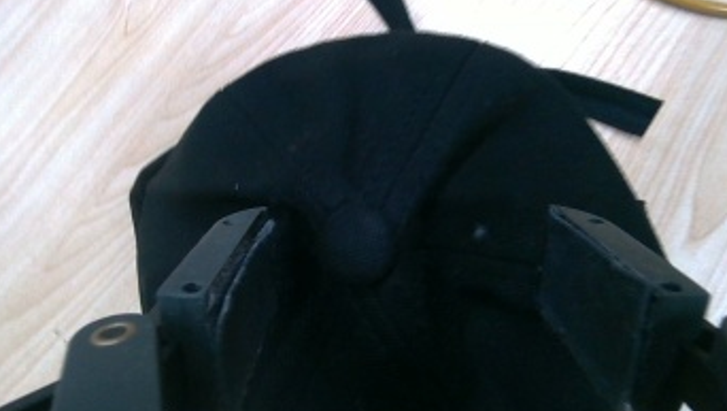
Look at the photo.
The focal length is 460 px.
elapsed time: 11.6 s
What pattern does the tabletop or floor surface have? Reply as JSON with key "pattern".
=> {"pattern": "wood grain"}
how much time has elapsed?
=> 11.6 s
Relative to the camera, is the spot at pixel column 209, row 280 nearer than the black cap near column 385, row 277?
=> yes
Ranking the spot at pixel column 666, row 318 and the point near column 362, row 243 by distance from the camera, which comes out farther?
=> the point near column 362, row 243
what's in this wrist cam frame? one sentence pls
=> A black fabric item that looks like a cap, with a covered button on top and strap ends sticking out, lies on a light wood-look surface between two dark gripper fingers.
